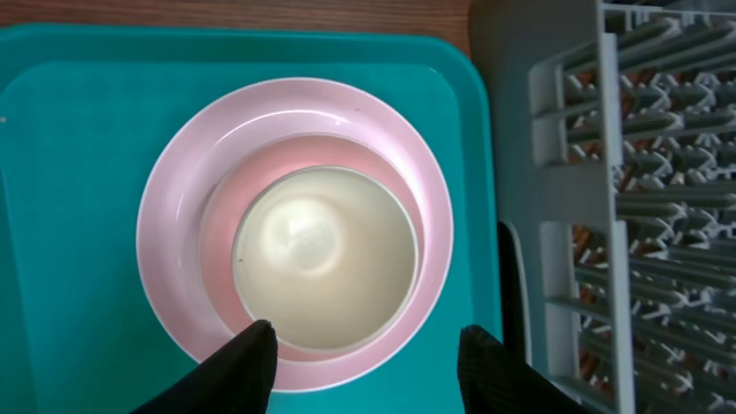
[request] tell me up or down in the wrist image to point at the teal serving tray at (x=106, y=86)
Tell me briefly.
[reply] The answer is up.
[request] I need the approach-axis distance from the fingertips to the teal serving tray. Give it in m. Tell me briefly.
[reply] Approx. 0.144 m.
[request] Report the distance the pink plate at (x=292, y=107) lies ahead of the fingertips along the gripper's heading. Give it in m. Tell me briefly.
[reply] 0.157 m in the pointing direction.
